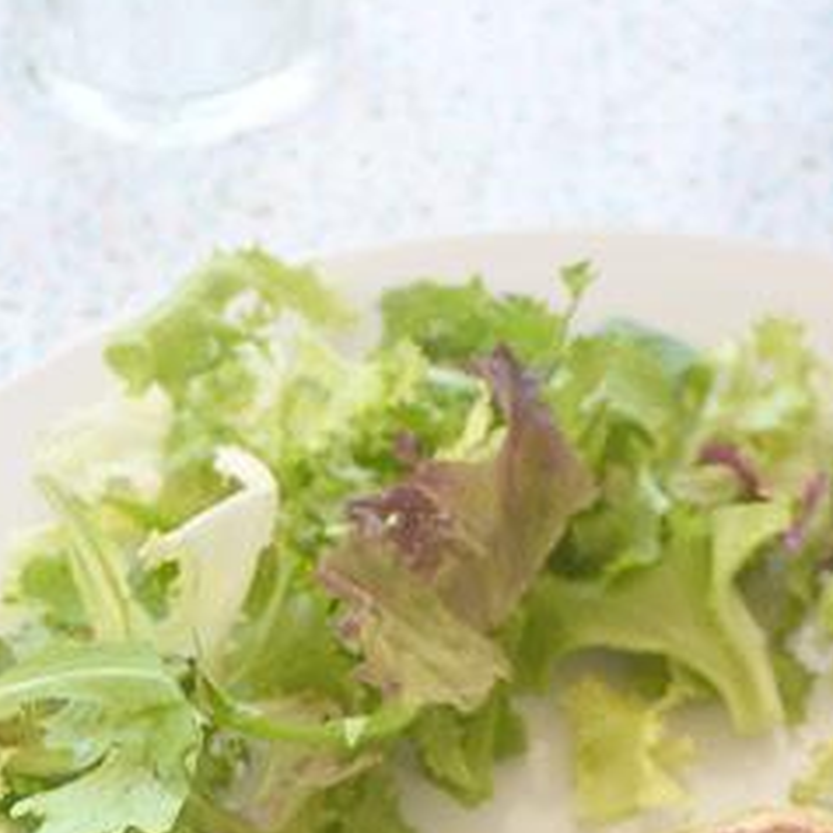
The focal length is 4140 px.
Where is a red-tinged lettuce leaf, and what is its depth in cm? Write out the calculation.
Location: (456, 551)
Edges: (379, 691), (540, 393)
Size in the image = √((540 − 379)² + (691 − 393)²) = 339 px
Physical size ≈ 5.1 cm
Depth = focal length × physical size ÷ size in the image = 4140 × 5.1 ÷ 339 = 62.3 cm
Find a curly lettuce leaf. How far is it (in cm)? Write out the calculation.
Location: (673, 614)
Edges: (523, 628), (750, 610)
Size in the image = √((750 − 523)² + (628 − 610)²) = 228 px
Physical size ≈ 3.6 cm
Depth = focal length × physical size ÷ size in the image = 4140 × 3.6 ÷ 228 = 65.4 cm
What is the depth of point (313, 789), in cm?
61.6
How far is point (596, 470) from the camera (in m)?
0.653
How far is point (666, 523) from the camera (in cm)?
64.8
